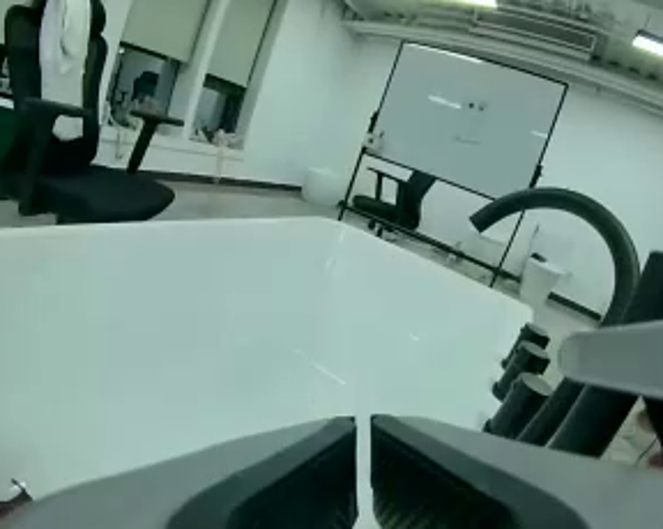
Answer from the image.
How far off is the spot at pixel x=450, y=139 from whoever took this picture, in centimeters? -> 219.4 cm.
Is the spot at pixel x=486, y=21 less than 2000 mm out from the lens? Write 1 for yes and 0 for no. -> 0
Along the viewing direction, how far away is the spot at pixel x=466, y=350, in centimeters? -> 96.3 cm.
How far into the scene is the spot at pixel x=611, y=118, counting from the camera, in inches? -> 118.9 in.
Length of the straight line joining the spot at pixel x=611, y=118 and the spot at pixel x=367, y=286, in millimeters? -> 3935 mm.
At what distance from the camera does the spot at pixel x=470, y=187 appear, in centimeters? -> 219.6 cm.
